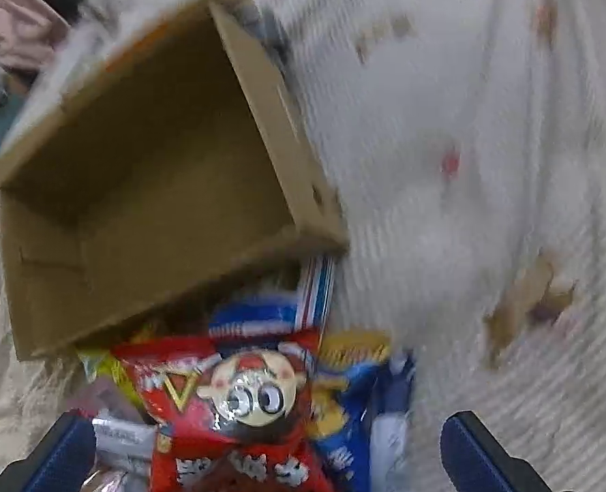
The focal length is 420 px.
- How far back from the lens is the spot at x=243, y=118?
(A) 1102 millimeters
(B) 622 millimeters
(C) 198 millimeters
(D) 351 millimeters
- D
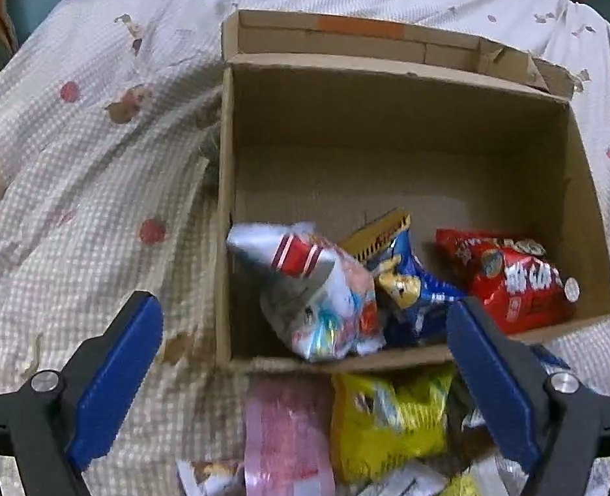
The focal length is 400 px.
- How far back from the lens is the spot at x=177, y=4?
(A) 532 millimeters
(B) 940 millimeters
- A
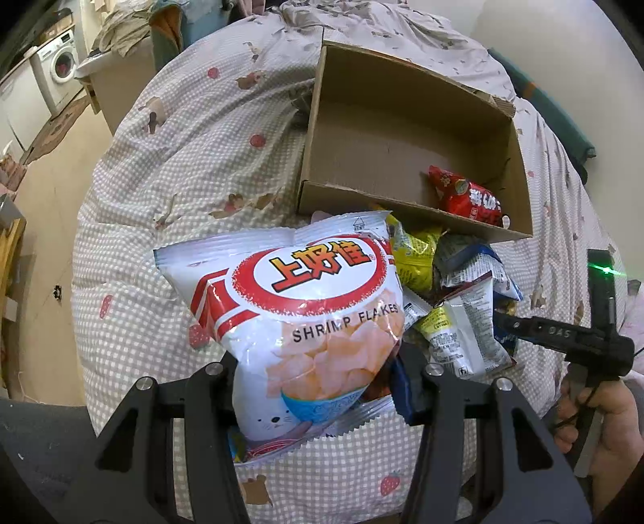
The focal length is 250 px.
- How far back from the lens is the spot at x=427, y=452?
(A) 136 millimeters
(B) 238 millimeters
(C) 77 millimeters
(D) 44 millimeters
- D
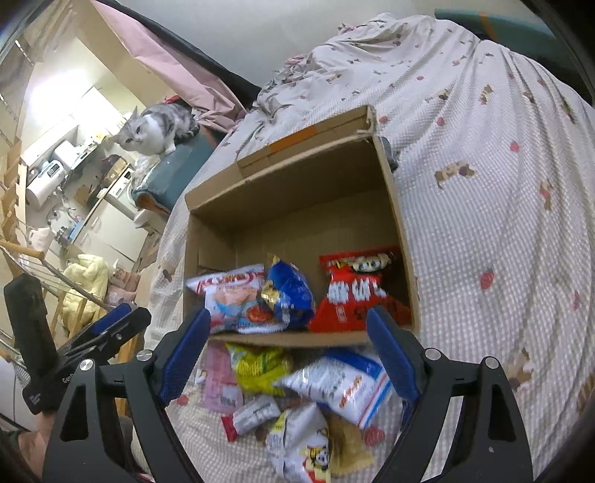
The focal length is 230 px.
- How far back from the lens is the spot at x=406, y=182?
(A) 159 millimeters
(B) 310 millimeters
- B
